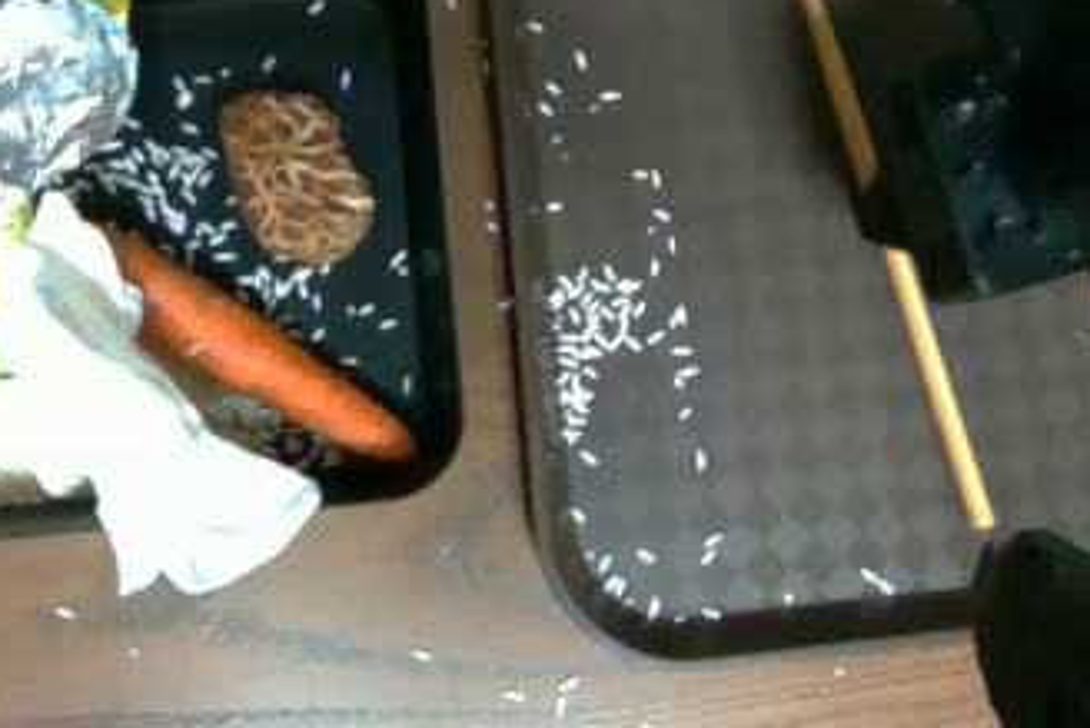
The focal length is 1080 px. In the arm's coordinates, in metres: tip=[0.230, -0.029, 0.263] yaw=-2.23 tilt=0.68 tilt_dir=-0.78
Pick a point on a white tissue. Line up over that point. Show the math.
White tissue: at (207, 506)
Where the gripper would land: (387, 488)
Error right in the picture ≈ -0.050 m
Error up in the picture ≈ -0.003 m
Picture right, in the arm's axes = (cos(yaw), sin(yaw)) = (cos(-2.23), sin(-2.23)) = (-0.612, -0.790)
Picture up, in the arm's axes = (-sin(yaw), cos(yaw)) = (0.790, -0.612)
Move = error right × picture right + error up × picture up = -0.050 × (-0.612, -0.790) + (-0.003) × (0.790, -0.612) = (0.028, 0.041) m
New position = tip + move = (0.230, -0.029) + (0.028, 0.041) = (0.258, 0.012) m
Length of the move = √(0.028² + 0.041²) = 0.050 m
Lined up before the move (within 0.02 m)? 0.050 ≥ 0.02, so no
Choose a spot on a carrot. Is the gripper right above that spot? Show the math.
Carrot: at (207, 330)
Where the gripper would land: (387, 488)
Error right in the picture ≈ -0.057 m
Error up in the picture ≈ 0.048 m
Picture right, in the arm's axes = (cos(yaw), sin(yaw)) = (cos(-2.23), sin(-2.23)) = (-0.612, -0.790)
Picture up, in the arm's axes = (-sin(yaw), cos(yaw)) = (0.790, -0.612)
Move = error right × picture right + error up × picture up = -0.057 × (-0.612, -0.790) + 0.048 × (0.790, -0.612) = (0.073, 0.016) m
New position = tip + move = (0.230, -0.029) + (0.073, 0.016) = (0.303, -0.013) m
Length of the move = √(0.073² + 0.016²) = 0.075 m
Lined up (within 0.02 m)? 0.075 ≥ 0.02, so no
